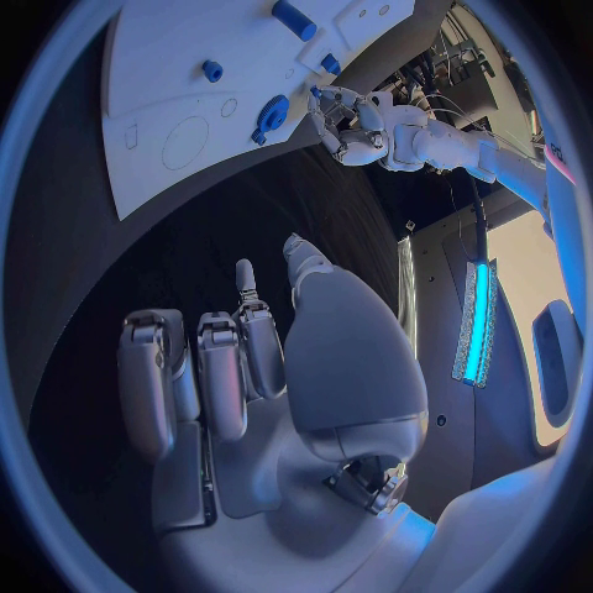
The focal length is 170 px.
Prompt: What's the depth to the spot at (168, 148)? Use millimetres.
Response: It's roughly 121 mm from the lens.

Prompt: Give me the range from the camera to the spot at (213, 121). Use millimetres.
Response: It's 142 mm away.

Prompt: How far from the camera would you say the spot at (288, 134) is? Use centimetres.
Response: Roughly 33.3 cm.

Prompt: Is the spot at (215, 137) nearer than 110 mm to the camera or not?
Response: No.

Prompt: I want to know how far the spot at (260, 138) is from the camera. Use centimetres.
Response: Its depth is about 23.1 cm.

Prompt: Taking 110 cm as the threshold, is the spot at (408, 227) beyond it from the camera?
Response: Yes.

